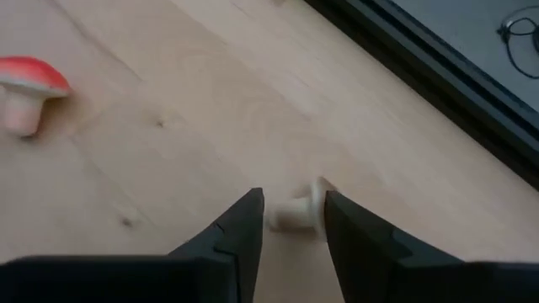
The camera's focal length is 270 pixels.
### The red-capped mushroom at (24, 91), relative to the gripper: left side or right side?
left

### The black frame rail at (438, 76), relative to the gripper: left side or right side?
right

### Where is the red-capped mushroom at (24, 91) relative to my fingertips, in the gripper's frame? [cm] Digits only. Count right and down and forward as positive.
-12.3, -3.9, 2.9

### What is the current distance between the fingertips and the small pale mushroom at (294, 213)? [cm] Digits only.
2.5

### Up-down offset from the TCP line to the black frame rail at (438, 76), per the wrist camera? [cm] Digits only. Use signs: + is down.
-4.3

